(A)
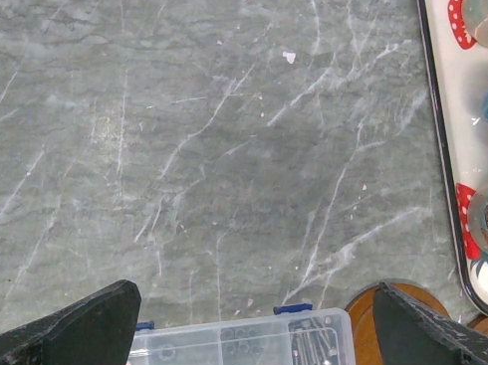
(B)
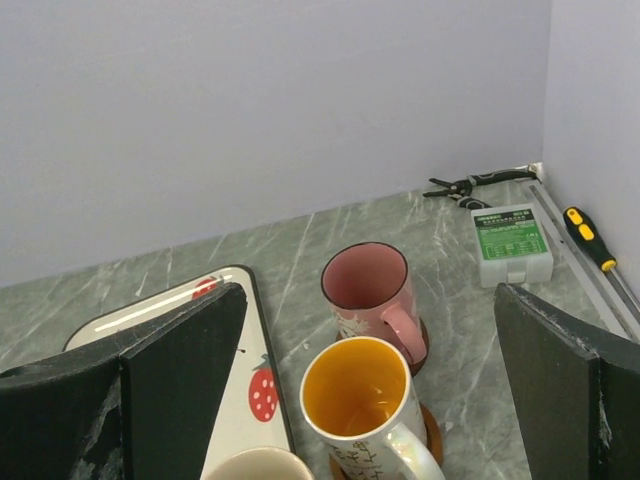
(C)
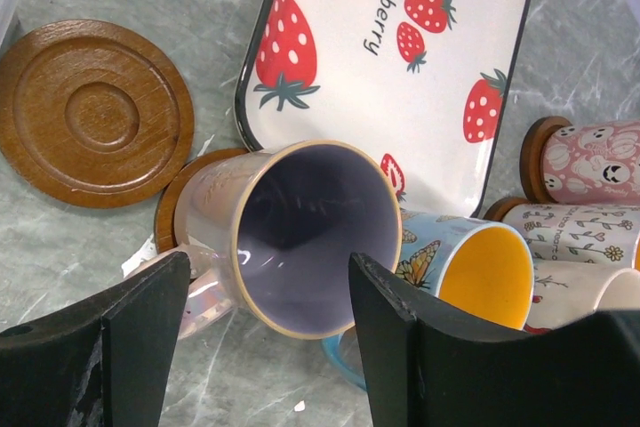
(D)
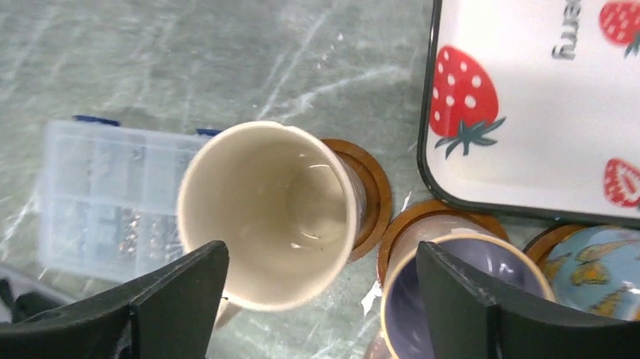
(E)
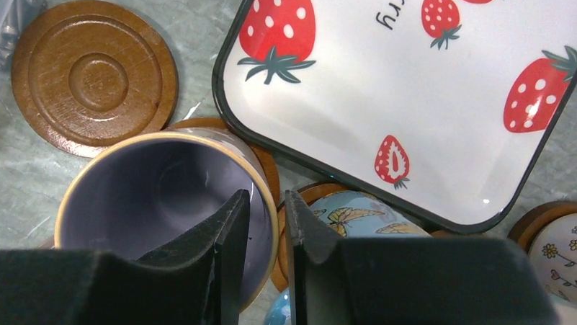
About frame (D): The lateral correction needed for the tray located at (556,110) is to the right.
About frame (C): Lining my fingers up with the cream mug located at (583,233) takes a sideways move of 26 cm to the right.
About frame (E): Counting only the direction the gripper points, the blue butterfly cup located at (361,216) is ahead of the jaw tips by 1 cm.
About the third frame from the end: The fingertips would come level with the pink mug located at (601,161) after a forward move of 20 cm.
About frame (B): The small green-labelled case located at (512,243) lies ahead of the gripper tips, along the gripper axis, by 26 cm.
